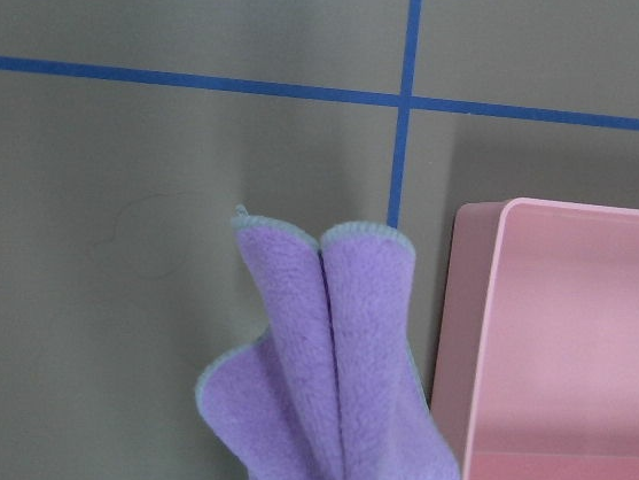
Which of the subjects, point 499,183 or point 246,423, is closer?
point 246,423

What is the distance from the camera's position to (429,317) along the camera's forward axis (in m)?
0.466

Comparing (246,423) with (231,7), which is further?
(231,7)

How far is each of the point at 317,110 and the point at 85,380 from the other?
11.55 inches

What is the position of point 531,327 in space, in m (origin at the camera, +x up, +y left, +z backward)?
(-0.077, -0.186, -0.473)

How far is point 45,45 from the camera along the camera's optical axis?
40.0 centimetres

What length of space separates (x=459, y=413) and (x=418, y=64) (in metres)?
0.277

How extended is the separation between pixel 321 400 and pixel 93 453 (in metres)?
0.371

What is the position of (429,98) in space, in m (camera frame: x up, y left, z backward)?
(0.118, -0.092, -0.442)

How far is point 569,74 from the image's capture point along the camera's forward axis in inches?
17.86

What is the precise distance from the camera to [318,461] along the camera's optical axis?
0.153 metres

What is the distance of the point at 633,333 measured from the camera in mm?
486

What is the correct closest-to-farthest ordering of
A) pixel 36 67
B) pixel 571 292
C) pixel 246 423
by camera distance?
1. pixel 246 423
2. pixel 36 67
3. pixel 571 292

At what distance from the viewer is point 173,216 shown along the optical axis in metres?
0.429

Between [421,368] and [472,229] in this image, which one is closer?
[472,229]

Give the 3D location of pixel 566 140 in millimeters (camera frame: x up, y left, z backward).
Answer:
(86, -213, -461)

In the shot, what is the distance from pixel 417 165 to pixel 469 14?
0.132 meters

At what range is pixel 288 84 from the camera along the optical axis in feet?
1.399

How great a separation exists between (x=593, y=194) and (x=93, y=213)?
0.425 metres

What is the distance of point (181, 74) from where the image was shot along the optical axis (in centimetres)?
41.5

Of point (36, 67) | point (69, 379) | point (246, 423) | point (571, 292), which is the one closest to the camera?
point (246, 423)

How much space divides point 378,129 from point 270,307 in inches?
11.68

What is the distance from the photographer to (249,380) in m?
0.171
